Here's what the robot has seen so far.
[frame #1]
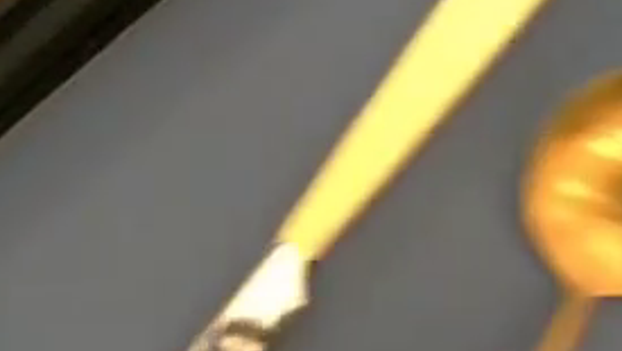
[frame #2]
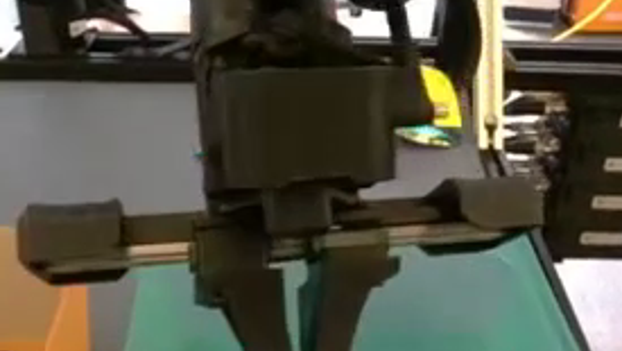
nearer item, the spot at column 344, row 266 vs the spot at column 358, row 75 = spot at column 358, row 75
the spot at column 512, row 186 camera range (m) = 0.27
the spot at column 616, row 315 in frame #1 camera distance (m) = 0.17
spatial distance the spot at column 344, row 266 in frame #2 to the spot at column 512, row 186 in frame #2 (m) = 0.07
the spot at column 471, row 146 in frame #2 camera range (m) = 0.58
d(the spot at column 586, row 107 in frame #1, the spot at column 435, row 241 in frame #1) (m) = 0.05
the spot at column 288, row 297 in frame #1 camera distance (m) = 0.18
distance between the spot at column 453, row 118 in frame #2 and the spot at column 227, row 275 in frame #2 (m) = 0.41
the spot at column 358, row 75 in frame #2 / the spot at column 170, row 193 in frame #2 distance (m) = 0.32
